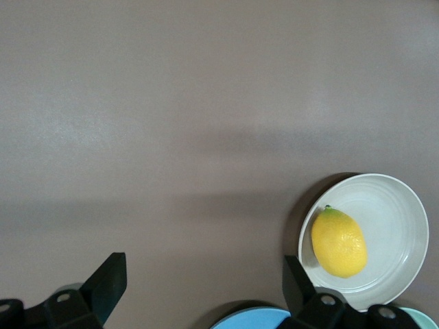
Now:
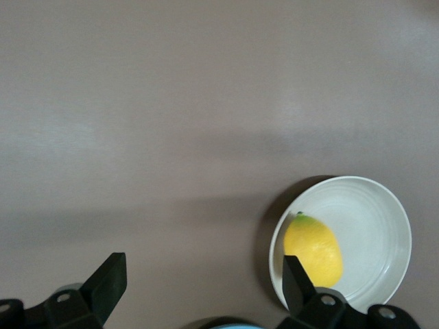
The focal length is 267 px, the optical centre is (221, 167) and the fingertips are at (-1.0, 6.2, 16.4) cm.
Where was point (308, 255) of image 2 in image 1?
[336, 244]
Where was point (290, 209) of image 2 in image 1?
[318, 202]
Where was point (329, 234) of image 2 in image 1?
[356, 226]
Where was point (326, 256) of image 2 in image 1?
[353, 245]
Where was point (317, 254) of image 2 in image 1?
[345, 244]
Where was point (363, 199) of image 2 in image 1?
[384, 195]
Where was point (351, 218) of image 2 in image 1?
[373, 213]
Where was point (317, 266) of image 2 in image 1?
[345, 254]
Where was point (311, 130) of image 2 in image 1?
[339, 130]
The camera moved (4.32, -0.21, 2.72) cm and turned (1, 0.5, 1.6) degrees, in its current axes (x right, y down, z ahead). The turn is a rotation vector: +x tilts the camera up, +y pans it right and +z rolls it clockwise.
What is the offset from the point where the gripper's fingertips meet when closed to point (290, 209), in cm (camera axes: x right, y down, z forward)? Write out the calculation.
In image 1: (318, 202)
Lens distortion: small
With the camera's turn undone = (318, 202) rotated by (-1, -0.5, -1.6) degrees = (317, 204)
Disparity in x = 317 − 290 = 27 px
Pixels from centre = 317 − 221 = 96 px
Depth = (focal length × move right − pixels from centre × move ahead) ÷ disparity = (267 × 4.32 − 96 × 2.72) ÷ 27 = (1153.44 − 261.12) ÷ 27 = 892.32 ÷ 27 = 33.0 cm
Right of the camera = (x − centre x) × depth ÷ focal length = (290 − 221) × 33.0 ÷ 267 = 8.5 cm
Down from the camera = (y − centre y) × depth ÷ focal length = (209 − 167) × 33.0 ÷ 267 = 5.2 cm
Offset = (right, down, depth) − fingertips = (8.5, 5.2, 33.0) − (-1.0, 6.2, 16.4) = (9.5, -1.0, 16.6) cm
Would the fingertips close on that exact spot? no
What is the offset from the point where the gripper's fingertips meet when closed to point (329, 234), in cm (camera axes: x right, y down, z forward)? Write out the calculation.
In image 1: (356, 226)
Lens distortion: small
With the camera's turn undone = (356, 226) rotated by (-1, -0.5, -1.6) degrees = (355, 227)
Disparity in x = 355 − 329 = 26 px
Pixels from centre = 355 − 221 = 134 px
Depth = (focal length × move right − pixels from centre × move ahead) ÷ disparity = (267 × 4.32 − 134 × 2.72) ÷ 26 = (1153.44 − 364.48) ÷ 26 = 788.96 ÷ 26 = 30.3 cm
Right of the camera = (x − centre x) × depth ÷ focal length = (329 − 221) × 30.3 ÷ 267 = 12.3 cm
Down from the camera = (y − centre y) × depth ÷ focal length = (234 − 167) × 30.3 ÷ 267 = 7.6 cm
Offset = (right, down, depth) − fingertips = (12.3, 7.6, 30.3) − (-1.0, 6.2, 16.4) = (13.3, 1.4, 13.9) cm
Would the fingertips close on that exact spot? no
